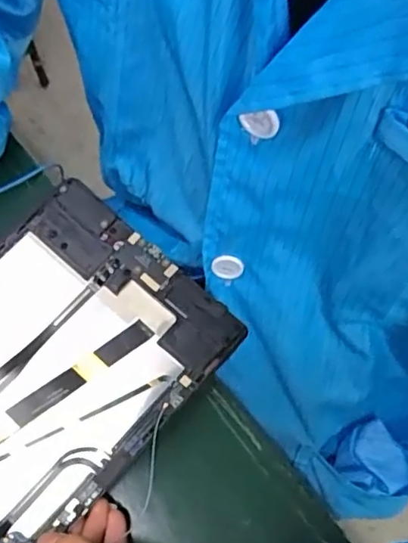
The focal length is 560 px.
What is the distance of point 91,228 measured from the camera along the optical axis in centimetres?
35.2

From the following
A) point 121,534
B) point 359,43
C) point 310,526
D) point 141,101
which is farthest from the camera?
point 141,101

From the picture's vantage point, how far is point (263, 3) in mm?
232

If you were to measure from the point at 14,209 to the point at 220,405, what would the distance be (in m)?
0.20

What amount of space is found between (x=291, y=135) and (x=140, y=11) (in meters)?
0.12

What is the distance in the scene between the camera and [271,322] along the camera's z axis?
379 millimetres

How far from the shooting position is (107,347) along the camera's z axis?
326mm

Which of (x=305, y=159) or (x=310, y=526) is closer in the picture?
(x=305, y=159)

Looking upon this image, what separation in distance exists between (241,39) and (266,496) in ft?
0.80

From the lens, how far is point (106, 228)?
353 mm

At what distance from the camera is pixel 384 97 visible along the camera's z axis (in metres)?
0.22

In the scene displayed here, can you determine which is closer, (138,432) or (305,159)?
(305,159)

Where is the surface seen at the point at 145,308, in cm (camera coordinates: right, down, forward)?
(-3.6, 2.4, 33.9)

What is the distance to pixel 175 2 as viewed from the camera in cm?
28.0

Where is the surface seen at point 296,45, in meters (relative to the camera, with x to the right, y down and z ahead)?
(0.032, -0.081, 0.226)

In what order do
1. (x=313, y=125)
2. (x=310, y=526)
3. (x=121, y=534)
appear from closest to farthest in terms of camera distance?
1. (x=313, y=125)
2. (x=121, y=534)
3. (x=310, y=526)

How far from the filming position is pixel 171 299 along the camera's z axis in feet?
1.12

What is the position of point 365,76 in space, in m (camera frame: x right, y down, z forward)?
(0.055, -0.066, 0.216)

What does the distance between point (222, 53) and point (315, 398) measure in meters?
0.26

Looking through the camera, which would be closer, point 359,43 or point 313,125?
point 359,43

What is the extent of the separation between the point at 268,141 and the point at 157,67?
0.10m

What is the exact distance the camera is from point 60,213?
1.154ft

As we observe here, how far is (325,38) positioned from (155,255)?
0.541 ft
